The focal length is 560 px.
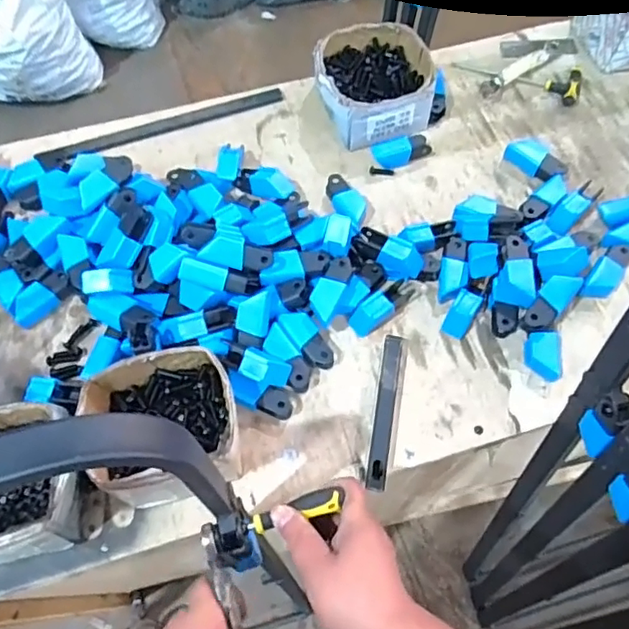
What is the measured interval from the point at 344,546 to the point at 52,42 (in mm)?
2018

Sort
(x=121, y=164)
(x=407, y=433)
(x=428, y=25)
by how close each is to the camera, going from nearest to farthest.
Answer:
(x=407, y=433), (x=121, y=164), (x=428, y=25)

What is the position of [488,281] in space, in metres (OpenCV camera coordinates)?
(0.222, -0.043, 0.716)

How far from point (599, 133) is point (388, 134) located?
32.9cm

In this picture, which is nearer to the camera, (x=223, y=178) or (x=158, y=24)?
(x=223, y=178)

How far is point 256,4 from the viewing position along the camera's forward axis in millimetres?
2426

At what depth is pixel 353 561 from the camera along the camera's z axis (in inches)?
16.78

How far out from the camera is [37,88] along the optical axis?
1971 millimetres

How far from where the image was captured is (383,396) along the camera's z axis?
0.643 m

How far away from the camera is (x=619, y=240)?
748 mm

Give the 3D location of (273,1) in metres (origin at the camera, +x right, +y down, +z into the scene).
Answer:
(-0.175, -1.351, 2.423)

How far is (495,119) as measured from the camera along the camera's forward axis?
2.908ft

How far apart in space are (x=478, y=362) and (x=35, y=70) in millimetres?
1876

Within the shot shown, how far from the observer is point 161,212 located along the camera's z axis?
71.3 cm

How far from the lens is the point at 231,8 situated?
2.427 meters

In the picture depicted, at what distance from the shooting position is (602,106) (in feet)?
3.025

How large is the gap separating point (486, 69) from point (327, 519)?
802 mm

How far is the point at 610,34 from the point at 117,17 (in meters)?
1.809

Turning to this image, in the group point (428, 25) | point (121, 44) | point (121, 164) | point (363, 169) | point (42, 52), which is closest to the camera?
point (121, 164)

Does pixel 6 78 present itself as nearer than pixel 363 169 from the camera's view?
No

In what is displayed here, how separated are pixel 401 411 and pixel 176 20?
2.255 metres

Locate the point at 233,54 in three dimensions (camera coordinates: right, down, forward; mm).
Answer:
(-333, -1065, 2294)
